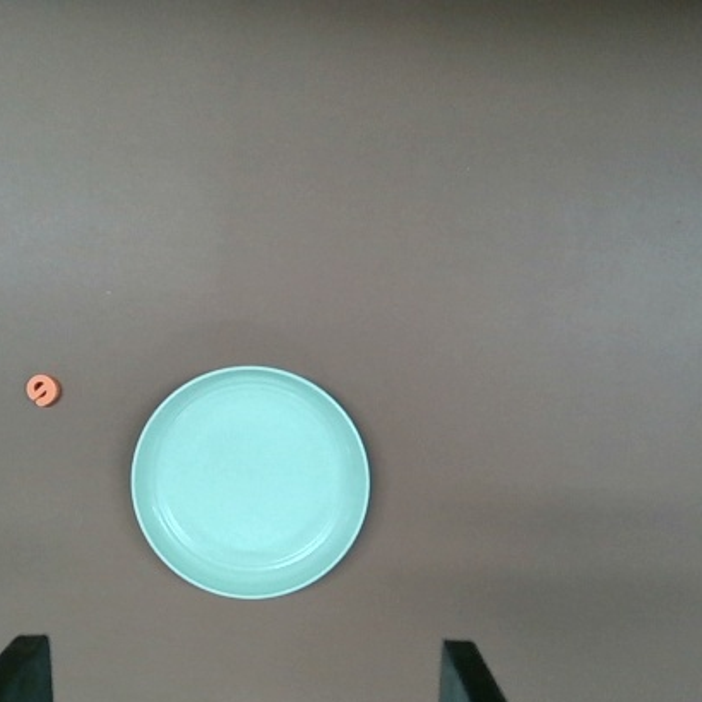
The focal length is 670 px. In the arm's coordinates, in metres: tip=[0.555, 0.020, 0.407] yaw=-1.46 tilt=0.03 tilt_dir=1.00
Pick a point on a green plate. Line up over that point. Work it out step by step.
Green plate: at (250, 485)
Where the gripper would land: (290, 438)
Gap right in the picture ≈ -0.035 m
Gap up in the picture ≈ -0.040 m
Picture right, in the arm's axes = (cos(yaw), sin(yaw)) = (cos(-1.46), sin(-1.46)) = (0.111, -0.994)
Picture up, in the arm's axes = (-sin(yaw), cos(yaw)) = (0.994, 0.111)
Move = gap right × picture right + gap up × picture up = -0.035 × (0.111, -0.994) + (-0.040) × (0.994, 0.111) = (-0.044, 0.030) m
New position = tip + move = (0.555, 0.020) + (-0.044, 0.030) = (0.511, 0.050) m
Distance to move = √((-0.044)² + 0.030²) = 0.053 m
Already lined up (within 0.02 m)? 0.053 ≥ 0.02, so no
